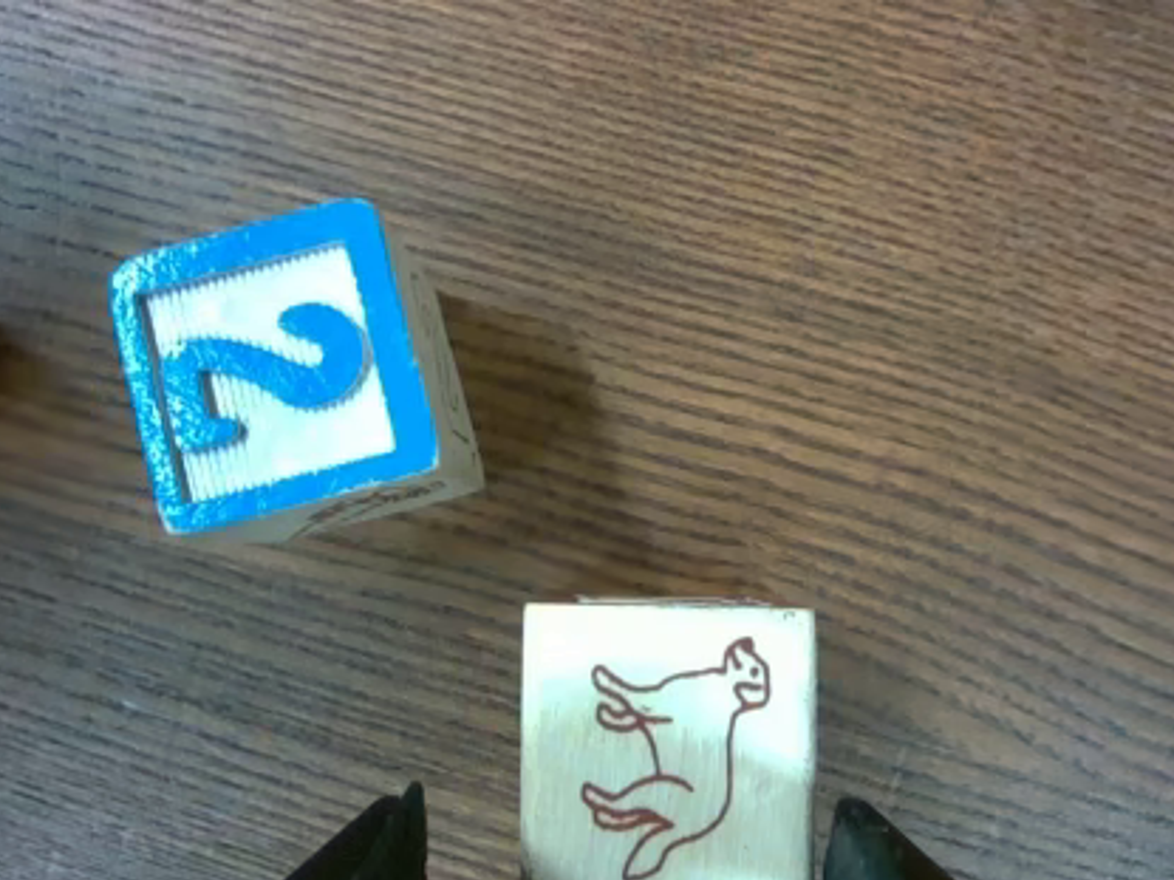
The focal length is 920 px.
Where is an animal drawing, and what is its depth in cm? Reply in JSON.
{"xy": [674, 805], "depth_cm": 9.3}
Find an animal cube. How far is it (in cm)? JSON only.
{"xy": [669, 683], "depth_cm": 9.3}
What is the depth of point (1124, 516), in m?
0.122
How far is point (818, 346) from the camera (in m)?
0.123
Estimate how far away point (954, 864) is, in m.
0.119
